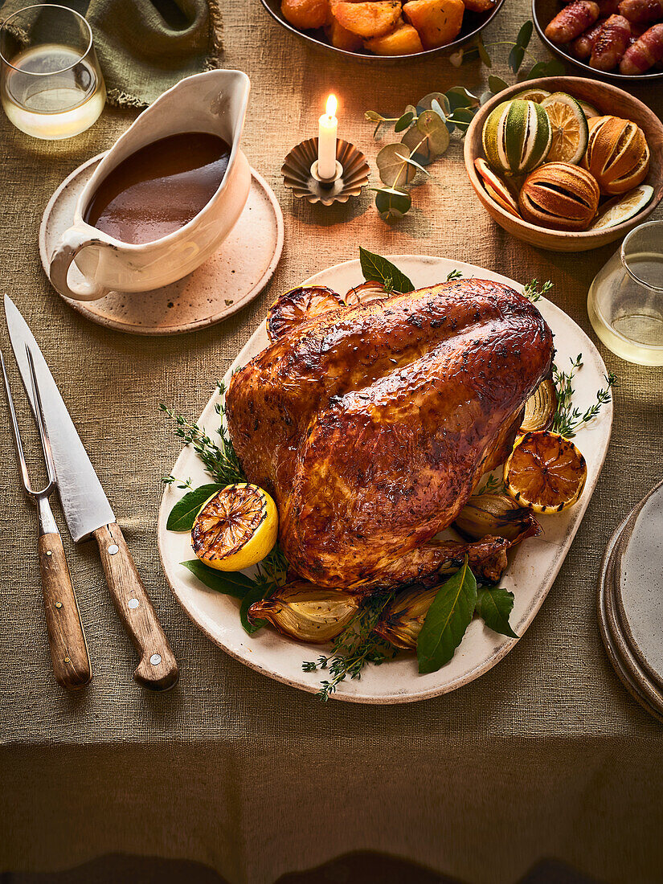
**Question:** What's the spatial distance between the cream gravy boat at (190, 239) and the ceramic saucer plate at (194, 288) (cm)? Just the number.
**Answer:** 8.2

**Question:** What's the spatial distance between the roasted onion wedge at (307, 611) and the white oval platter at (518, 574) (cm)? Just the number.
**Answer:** 16.4

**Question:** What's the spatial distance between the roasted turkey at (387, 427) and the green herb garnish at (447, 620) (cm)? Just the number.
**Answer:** 14.5

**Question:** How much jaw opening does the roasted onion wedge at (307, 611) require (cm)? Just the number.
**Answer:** 4.2

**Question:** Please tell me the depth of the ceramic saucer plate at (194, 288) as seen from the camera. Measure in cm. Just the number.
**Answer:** 97.2

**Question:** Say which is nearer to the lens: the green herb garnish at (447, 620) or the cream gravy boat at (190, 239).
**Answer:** green herb garnish

